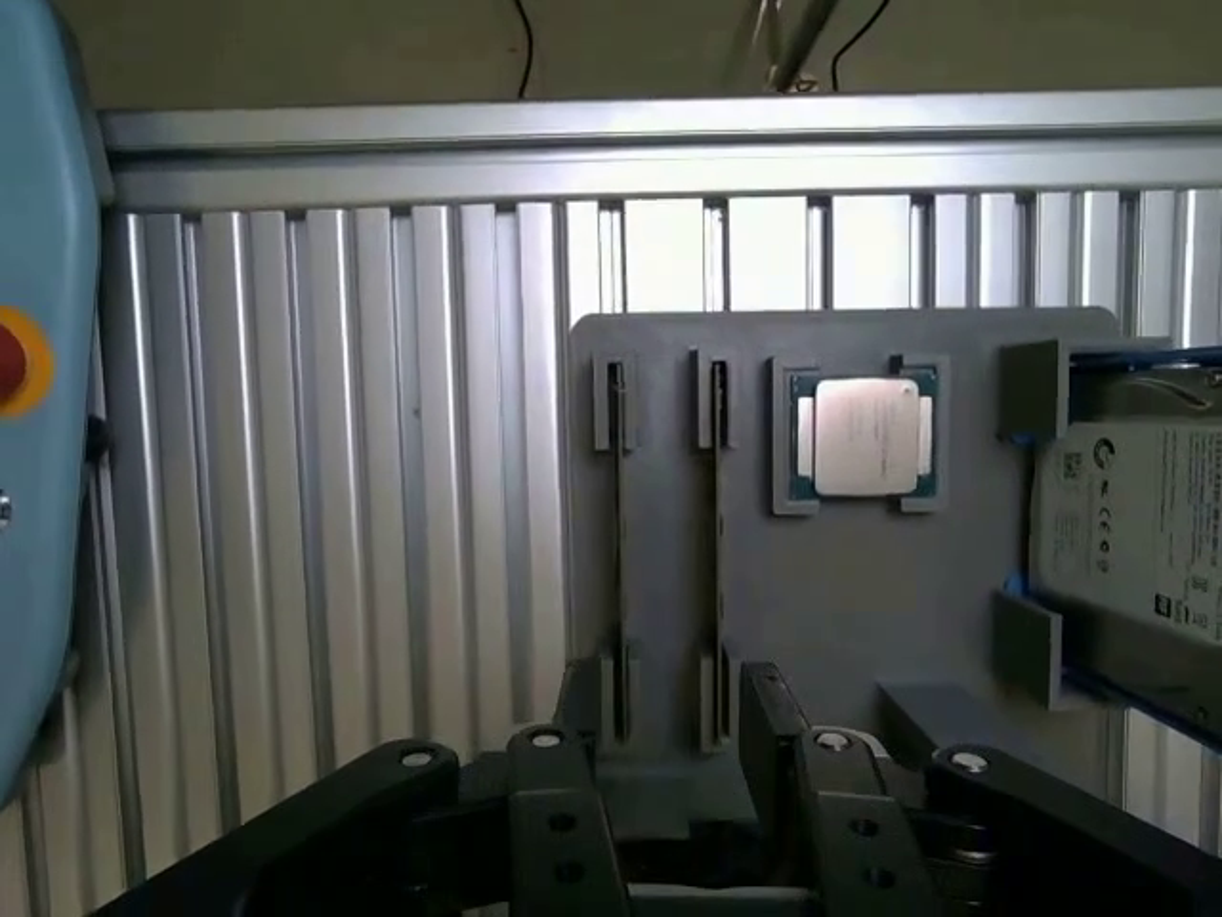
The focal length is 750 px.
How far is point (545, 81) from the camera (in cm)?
109.9
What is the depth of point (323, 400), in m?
0.29
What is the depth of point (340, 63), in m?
1.10
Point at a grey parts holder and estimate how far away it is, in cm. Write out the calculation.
Pixel: (860, 593)
Edges: (572, 530), (1022, 546)
Apparent size = sqrt((1022 - 572)^2 + (546 - 530)^2) = 450 px
Actual size: about 17.4 cm
Depth = focal length * actual size / apparent size = 750 * 17.4 / 450 = 29.0 cm
